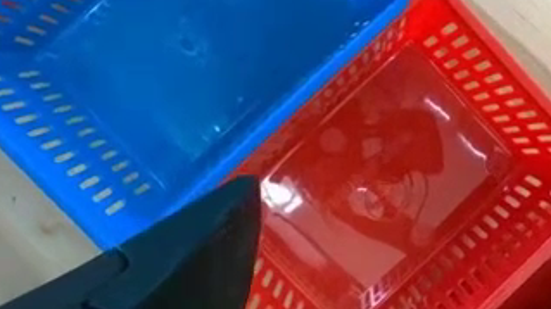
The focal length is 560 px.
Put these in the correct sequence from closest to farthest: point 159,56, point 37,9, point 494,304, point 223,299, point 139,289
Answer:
point 139,289 → point 223,299 → point 494,304 → point 37,9 → point 159,56

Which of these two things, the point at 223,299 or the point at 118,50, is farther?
the point at 118,50

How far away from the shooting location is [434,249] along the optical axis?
0.276m

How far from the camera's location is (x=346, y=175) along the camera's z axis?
0.275 meters

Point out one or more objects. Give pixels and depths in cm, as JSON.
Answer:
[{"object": "blue basket", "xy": [168, 61], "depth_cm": 27.4}]

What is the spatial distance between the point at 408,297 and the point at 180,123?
0.447 feet

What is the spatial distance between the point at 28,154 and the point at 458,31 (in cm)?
17.2

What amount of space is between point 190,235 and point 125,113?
20.6 centimetres

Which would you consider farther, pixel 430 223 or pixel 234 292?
pixel 430 223

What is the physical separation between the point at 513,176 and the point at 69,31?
22.3cm

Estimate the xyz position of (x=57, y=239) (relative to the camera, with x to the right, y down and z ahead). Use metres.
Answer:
(-0.100, 0.039, 0.290)

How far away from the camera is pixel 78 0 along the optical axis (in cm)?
26.6

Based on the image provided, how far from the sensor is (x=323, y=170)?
0.275 metres

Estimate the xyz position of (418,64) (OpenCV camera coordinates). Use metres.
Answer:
(0.070, -0.044, 0.265)

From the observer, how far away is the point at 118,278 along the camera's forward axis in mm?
71

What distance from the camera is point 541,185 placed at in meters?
0.246

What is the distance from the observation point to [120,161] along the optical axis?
26.9 centimetres

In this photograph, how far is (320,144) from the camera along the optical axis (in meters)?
0.274
